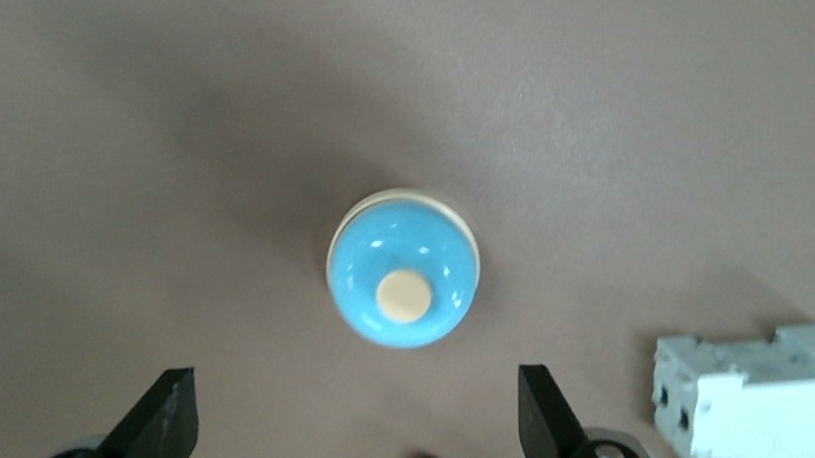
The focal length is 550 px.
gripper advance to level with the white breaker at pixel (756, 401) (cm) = 3.7
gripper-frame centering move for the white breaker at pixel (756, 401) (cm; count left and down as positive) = [-14.9, 3.0]
